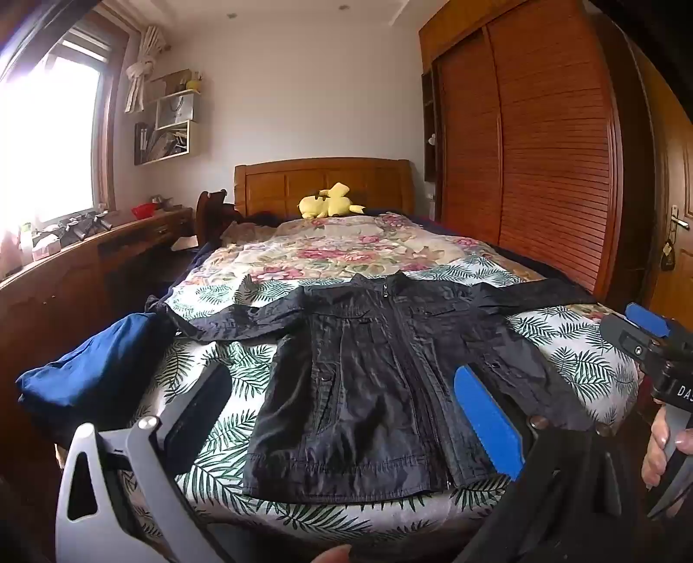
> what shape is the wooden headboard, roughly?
roughly rectangular, slightly arched top
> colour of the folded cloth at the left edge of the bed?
dark blue
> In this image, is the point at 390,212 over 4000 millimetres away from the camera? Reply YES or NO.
NO.
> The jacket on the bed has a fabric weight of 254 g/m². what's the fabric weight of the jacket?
The jacket's fabric weight is 254 g/m².
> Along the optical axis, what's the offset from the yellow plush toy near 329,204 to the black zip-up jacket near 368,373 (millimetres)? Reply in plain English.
Looks like -1420 millimetres.
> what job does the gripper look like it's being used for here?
It looks like a jacket laid out on the bed is about to be folded.
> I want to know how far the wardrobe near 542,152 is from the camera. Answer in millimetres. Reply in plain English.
It's about 780 millimetres away.
